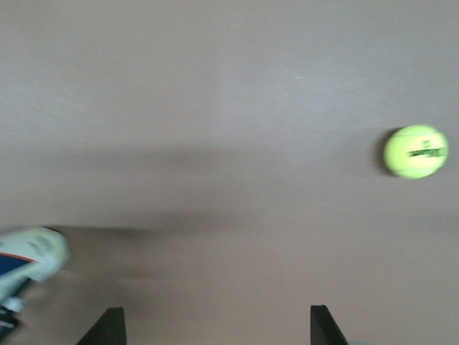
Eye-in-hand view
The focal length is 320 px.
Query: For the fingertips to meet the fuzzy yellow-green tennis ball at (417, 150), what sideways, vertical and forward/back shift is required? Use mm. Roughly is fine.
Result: Move 230mm to the right, 91mm up and 226mm forward.
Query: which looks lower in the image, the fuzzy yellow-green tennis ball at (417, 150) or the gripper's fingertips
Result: The gripper's fingertips are lower in the image.
